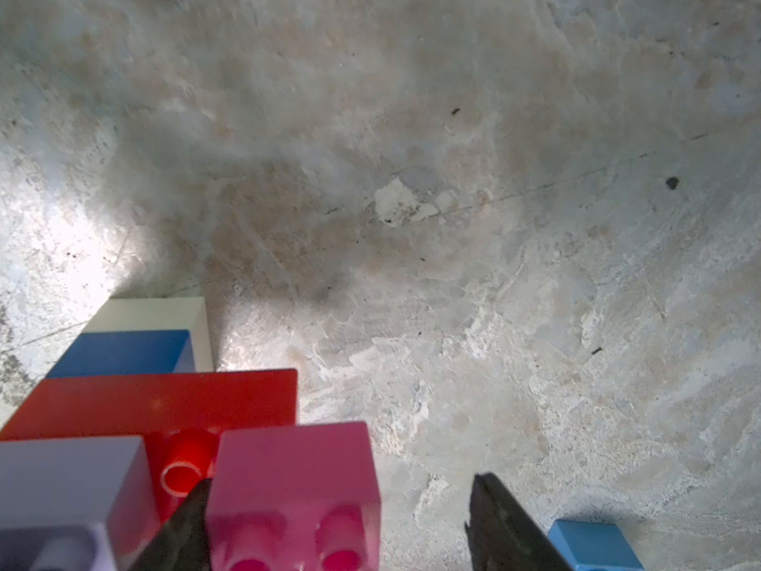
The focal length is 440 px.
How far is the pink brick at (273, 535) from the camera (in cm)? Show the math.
True size: about 3.1 cm
Opposite edges: (209, 540), (380, 528)
Size in pixels = sqrt((380 - 209)^2 + (540 - 528)^2) = 171 px
Distance = focal length * true size / size in pixels = 440 * 3.1 / 171 = 8.0 cm
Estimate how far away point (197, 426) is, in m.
0.098
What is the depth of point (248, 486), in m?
0.081
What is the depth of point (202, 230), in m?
0.136
